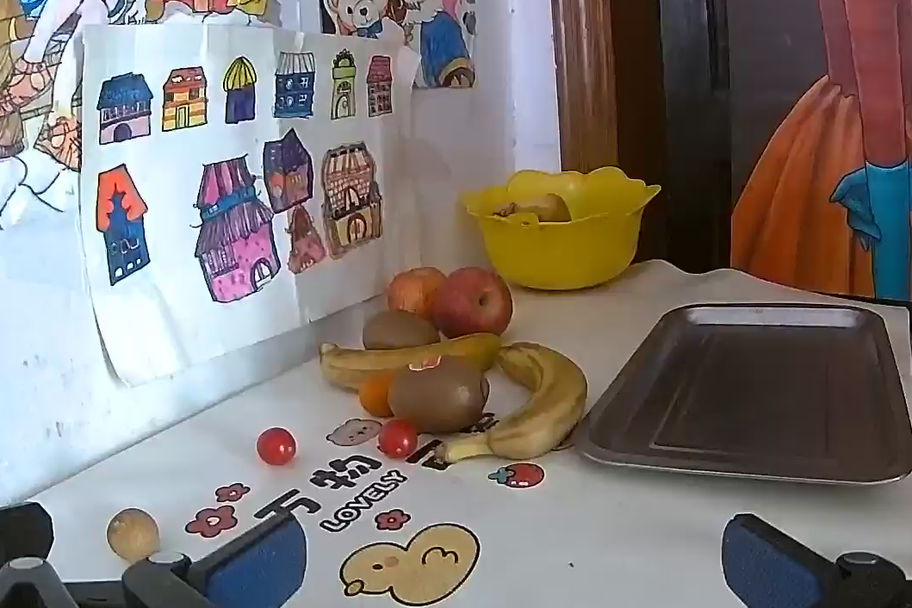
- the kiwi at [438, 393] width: 45 mm
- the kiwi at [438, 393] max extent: 66 mm
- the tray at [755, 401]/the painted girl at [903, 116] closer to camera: the tray
